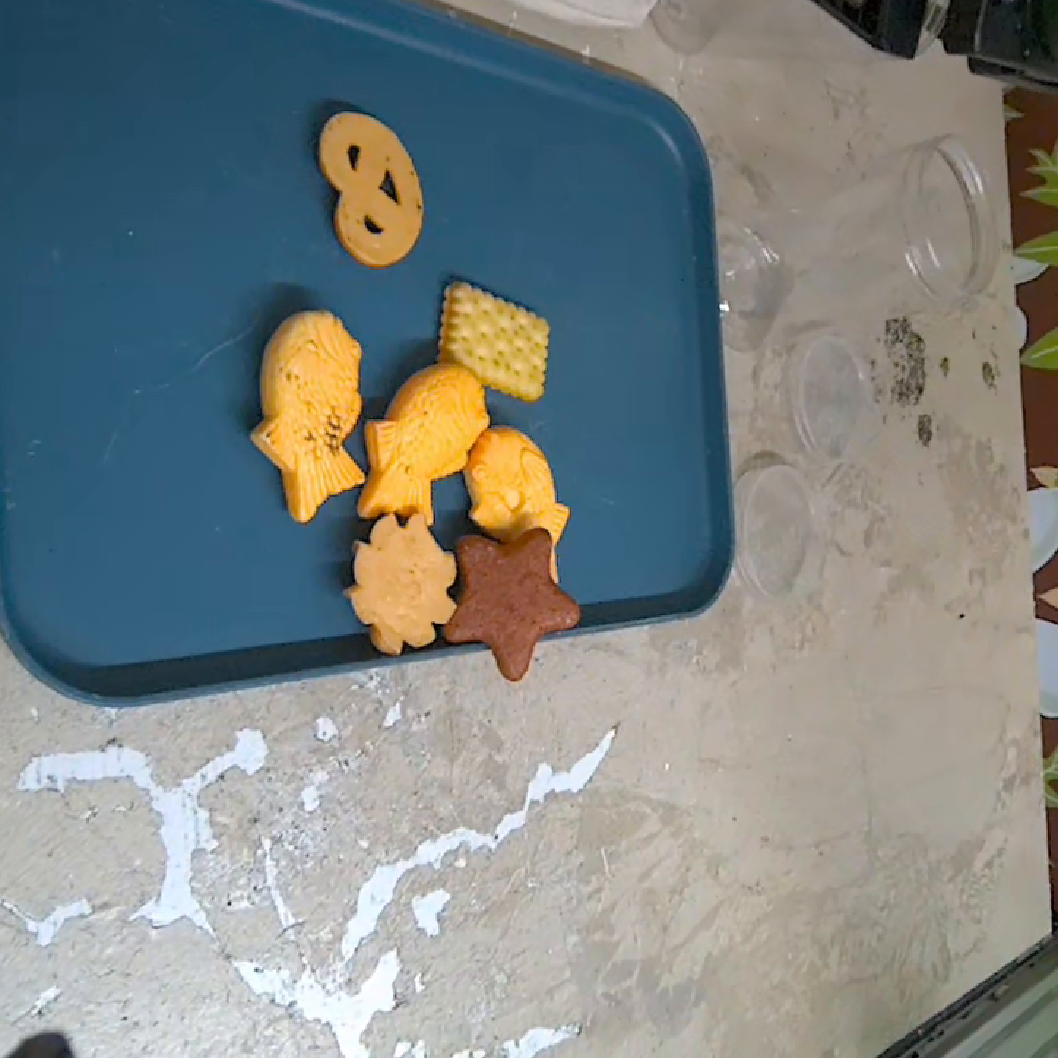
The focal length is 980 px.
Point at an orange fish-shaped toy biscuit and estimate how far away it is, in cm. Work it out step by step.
Pixel: (418, 447)
Endpoints: (373, 517), (461, 368)
Size in the image = √((461 - 373)² + (517 - 368)²) = 173 px
Real size ≈ 5.8 cm
Distance = focal length · real size / size in the image = 980 · 5.8 / 173 = 32.9 cm
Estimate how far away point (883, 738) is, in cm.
56.3
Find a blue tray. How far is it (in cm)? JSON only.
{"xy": [164, 57], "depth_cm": 30.4}
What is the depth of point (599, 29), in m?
0.432
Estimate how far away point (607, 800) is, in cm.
41.9
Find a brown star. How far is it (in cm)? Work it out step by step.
Pixel: (515, 605)
Endpoints: (503, 546), (518, 679)
Size in the image = √((518 - 503)² + (679 - 546)²) = 134 px
Real size ≈ 4.5 cm
Distance = focal length · real size / size in the image = 980 · 4.5 / 134 = 32.9 cm
